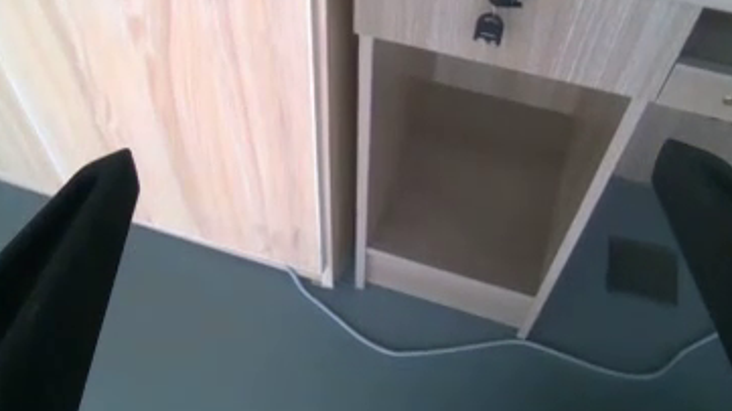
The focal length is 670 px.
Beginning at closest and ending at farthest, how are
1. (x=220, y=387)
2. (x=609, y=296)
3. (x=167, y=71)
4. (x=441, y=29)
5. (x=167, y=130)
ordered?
(x=441, y=29)
(x=167, y=71)
(x=167, y=130)
(x=220, y=387)
(x=609, y=296)

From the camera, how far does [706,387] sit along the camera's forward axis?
1105 millimetres

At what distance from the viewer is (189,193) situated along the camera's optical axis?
0.996m

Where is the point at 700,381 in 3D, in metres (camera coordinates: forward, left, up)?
(1.109, -0.540, -0.285)

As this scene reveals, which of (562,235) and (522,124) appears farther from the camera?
(522,124)

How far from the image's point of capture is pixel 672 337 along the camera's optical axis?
1152mm

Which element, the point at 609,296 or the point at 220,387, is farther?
the point at 609,296

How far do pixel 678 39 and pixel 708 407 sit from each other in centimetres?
72.9

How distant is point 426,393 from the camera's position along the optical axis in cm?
107.3

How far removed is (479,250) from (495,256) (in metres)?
0.027

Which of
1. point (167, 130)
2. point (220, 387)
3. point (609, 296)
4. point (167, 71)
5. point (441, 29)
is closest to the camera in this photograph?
point (441, 29)

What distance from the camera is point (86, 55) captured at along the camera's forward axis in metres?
0.820

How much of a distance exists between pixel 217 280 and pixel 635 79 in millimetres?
788

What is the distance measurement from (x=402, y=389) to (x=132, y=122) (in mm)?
584

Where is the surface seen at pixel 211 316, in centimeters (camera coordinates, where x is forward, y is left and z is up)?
(113.4, 26.4, -19.1)

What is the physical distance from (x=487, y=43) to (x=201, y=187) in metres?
0.502

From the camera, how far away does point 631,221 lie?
1.287 metres

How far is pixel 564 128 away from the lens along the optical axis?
1.240 meters

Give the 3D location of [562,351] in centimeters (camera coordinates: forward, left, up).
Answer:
(112.7, -32.5, -24.2)

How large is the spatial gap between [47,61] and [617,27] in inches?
27.31

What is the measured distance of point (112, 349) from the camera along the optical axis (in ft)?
3.564

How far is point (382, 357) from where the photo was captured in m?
1.106

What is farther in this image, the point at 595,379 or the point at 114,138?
the point at 595,379
